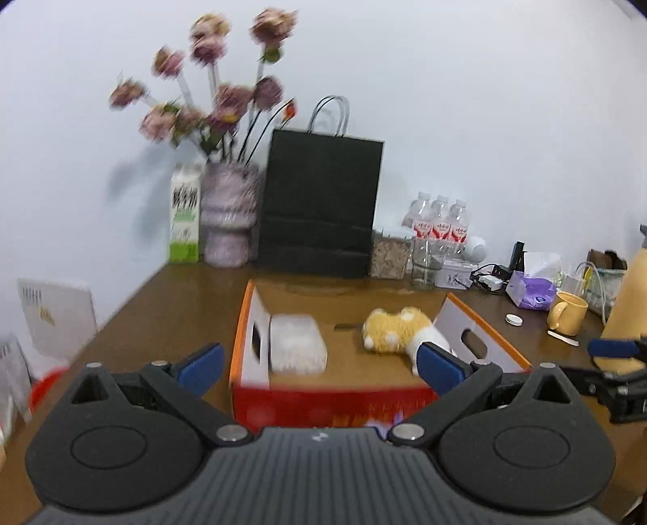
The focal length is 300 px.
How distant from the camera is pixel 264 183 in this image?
2.294 ft

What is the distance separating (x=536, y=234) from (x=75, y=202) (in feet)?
5.03

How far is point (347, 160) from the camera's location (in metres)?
0.64

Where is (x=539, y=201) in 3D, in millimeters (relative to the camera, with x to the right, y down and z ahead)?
(755, -239, 832)

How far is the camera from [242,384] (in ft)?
0.75

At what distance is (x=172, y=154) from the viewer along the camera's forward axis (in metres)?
0.69

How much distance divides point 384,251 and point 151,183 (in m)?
0.64

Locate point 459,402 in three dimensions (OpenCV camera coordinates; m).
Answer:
(0.037, 0.036, 0.071)

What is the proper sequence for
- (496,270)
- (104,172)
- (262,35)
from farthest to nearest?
(496,270) → (104,172) → (262,35)

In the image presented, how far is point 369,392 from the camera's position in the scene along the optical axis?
242mm

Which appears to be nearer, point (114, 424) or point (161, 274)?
point (114, 424)

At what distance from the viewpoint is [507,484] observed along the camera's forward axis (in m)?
0.04

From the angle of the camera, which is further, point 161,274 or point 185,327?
point 161,274

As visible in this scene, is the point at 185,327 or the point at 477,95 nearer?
the point at 185,327

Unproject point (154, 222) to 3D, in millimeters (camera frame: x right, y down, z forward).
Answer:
(-463, -134, 739)

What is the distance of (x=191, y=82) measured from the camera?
2.061 feet

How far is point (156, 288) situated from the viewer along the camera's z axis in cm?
52.7

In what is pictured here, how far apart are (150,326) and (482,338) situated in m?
0.49

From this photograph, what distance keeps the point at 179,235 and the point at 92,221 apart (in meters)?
0.36

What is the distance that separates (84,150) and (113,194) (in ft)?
0.60

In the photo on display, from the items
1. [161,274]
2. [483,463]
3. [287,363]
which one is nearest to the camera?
[483,463]

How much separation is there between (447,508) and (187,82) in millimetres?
881

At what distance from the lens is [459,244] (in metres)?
0.80
